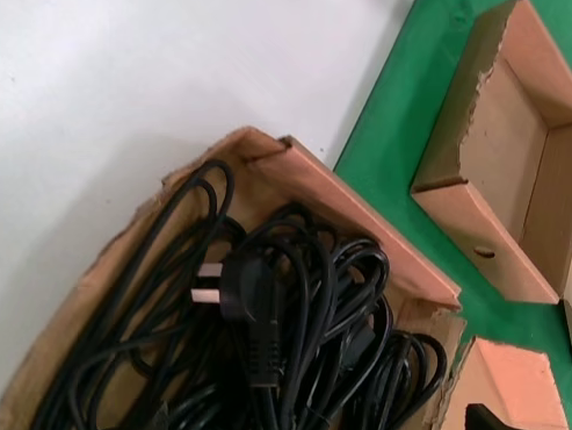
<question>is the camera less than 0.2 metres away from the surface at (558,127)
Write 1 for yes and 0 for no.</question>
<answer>0</answer>
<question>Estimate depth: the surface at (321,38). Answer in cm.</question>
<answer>Depth: 35.9 centimetres.</answer>
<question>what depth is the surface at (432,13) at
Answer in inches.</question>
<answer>17.0 inches, roughly.</answer>
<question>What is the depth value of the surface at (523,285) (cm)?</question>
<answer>40.3 centimetres or so.</answer>
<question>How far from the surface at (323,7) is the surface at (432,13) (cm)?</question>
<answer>The distance is about 13.0 centimetres.</answer>
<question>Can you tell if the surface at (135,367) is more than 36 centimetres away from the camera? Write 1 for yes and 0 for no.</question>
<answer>0</answer>
